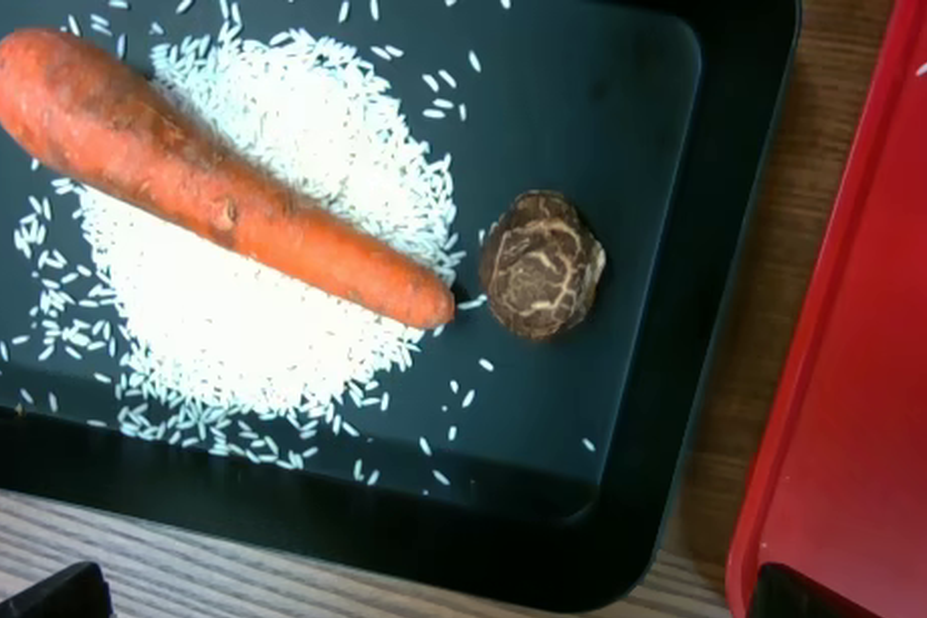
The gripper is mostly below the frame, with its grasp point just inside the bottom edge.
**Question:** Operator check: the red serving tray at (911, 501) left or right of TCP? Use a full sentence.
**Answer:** Measured against the claw, the red serving tray at (911, 501) lies right.

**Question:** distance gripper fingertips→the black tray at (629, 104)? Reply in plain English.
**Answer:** Distance from the fingertips to the black tray at (629, 104): 16.4 cm.

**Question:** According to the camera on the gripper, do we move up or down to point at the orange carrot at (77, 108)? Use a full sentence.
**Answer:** In this camera frame, the fingers aim at the orange carrot at (77, 108) once they move up.

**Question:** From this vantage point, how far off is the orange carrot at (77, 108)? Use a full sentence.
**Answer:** Measured from the camera, the orange carrot at (77, 108) is 17.5 cm away.

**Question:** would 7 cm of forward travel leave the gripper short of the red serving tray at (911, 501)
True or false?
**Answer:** true

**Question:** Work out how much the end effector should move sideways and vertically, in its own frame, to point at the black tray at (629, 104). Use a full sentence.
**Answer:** The in-plane displacement from the gripper axis to the black tray at (629, 104) amounts to 5.9 cm right and 5.6 cm up.

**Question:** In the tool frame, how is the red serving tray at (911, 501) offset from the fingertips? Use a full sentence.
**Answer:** The TCP reaches the red serving tray at (911, 501) after a tool-frame translation of 15.7 cm right, 6.2 cm down and 10.1 cm forward.

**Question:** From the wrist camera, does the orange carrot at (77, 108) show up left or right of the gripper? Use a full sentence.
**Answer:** The side of the gripper that the orange carrot at (77, 108) is on is the left.

